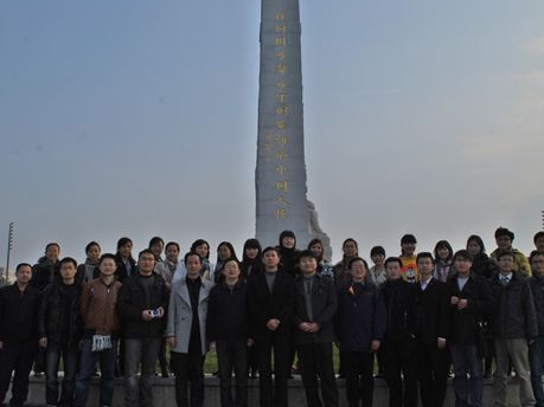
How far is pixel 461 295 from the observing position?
5381 millimetres

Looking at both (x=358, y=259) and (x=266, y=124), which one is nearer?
(x=358, y=259)

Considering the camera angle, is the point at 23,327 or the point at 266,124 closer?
the point at 23,327

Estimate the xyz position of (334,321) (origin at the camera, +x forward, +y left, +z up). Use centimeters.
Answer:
(553, -55, -103)

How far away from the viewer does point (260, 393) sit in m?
5.47

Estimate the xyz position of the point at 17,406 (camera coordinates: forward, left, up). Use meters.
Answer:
(5.54, 2.25, -1.80)

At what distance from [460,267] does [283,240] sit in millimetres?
1614

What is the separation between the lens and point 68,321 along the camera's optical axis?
5.45 metres

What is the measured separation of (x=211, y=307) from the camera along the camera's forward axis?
5460 mm

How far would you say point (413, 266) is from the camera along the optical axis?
606cm

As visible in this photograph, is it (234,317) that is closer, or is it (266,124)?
(234,317)

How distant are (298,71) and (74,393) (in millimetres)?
8028

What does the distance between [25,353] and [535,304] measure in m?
4.48

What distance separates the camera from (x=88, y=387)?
5.46 meters

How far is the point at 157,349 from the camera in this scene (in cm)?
555

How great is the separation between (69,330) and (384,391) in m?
2.83

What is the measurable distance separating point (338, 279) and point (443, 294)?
3.13 ft

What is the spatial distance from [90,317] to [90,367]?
435 millimetres

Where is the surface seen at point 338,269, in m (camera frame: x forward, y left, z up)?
(6.22, -0.65, -0.65)

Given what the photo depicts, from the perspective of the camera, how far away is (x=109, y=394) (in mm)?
5529

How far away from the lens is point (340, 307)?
18.0ft
